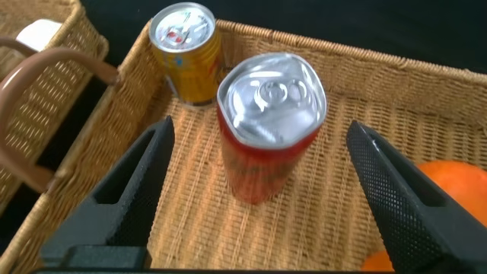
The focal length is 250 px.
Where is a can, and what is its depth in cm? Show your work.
Location: (185, 36)
Endpoints: (161, 64), (221, 44)
Apparent size = √((221 − 161)² + (64 − 44)²) = 63 px
Physical size ≈ 5.9 cm
Distance = focal length × physical size / apparent size = 250 × 5.9 / 63 = 23.4 cm
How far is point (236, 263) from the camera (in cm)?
22.4
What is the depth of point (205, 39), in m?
0.216
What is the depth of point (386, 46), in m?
0.326
